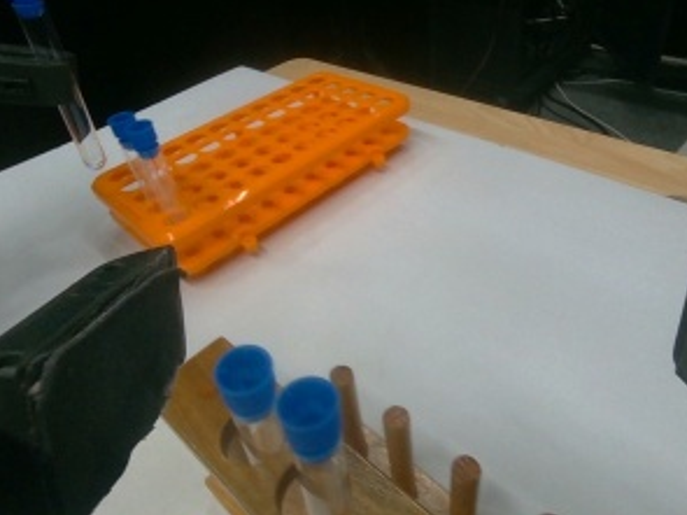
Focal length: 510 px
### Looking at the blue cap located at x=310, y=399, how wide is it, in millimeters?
About 14 millimeters across.

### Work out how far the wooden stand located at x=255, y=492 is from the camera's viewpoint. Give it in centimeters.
15 centimeters, roughly.

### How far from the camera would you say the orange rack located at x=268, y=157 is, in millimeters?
Somewhere near 383 millimeters.

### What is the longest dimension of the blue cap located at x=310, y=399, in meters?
0.02 meters or so.

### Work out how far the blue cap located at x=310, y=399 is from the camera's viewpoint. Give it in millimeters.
Depth: 133 millimeters.

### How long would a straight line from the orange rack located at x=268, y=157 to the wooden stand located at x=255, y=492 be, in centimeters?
Around 27 centimeters, point to point.

